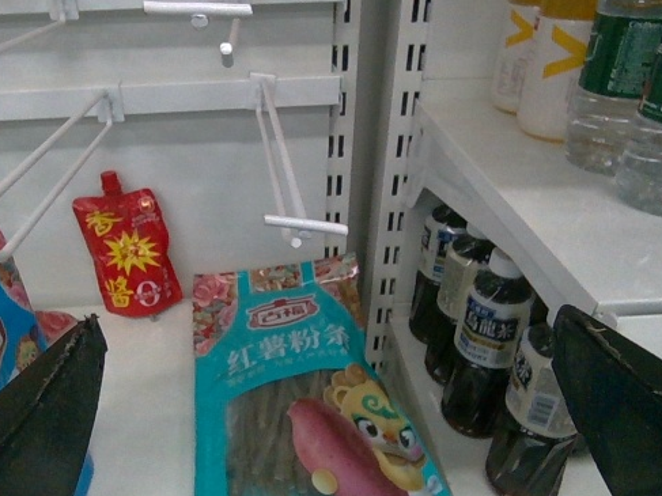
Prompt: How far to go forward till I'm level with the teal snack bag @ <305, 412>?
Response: 24.4 centimetres

